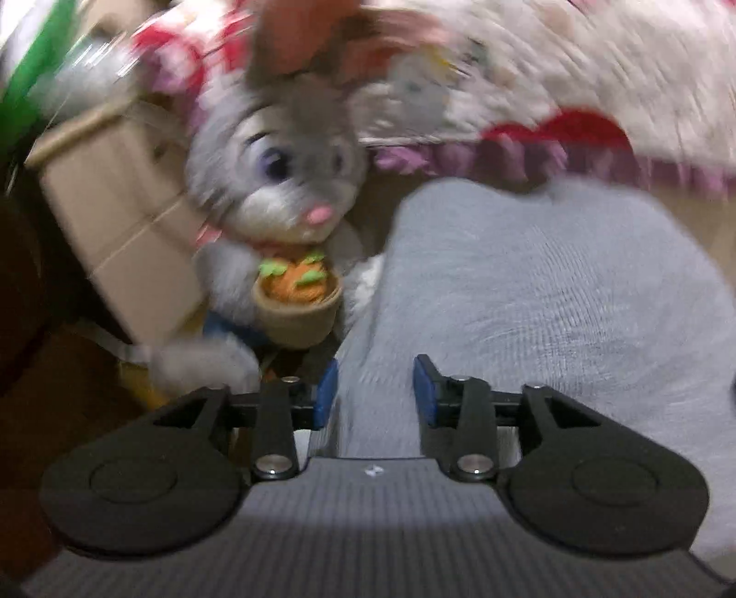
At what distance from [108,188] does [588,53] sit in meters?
0.591

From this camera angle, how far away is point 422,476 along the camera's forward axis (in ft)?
0.204

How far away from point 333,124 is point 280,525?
32.8cm

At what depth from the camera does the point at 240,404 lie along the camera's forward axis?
0.290 feet

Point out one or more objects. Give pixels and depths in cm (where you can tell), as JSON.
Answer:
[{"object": "grey sweater", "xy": [529, 285]}, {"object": "cardboard box", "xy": [115, 221], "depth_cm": 33.1}, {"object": "grey plush rabbit", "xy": [295, 184]}]

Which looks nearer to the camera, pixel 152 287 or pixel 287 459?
pixel 287 459

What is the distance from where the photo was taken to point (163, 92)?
1.064 feet

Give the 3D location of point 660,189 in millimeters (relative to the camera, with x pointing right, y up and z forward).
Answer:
(382, 143, 321)

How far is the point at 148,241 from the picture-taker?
0.379m

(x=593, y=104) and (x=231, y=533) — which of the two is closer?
(x=231, y=533)

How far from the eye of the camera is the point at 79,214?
284 mm

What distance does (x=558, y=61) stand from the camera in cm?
29.1

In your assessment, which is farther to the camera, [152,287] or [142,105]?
[152,287]

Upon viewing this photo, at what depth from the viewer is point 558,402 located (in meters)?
0.083

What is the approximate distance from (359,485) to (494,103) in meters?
0.429

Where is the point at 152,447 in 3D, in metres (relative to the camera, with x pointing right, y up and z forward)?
(-0.049, -0.034, 0.061)

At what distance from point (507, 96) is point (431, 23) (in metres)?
0.155

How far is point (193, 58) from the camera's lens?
0.995ft
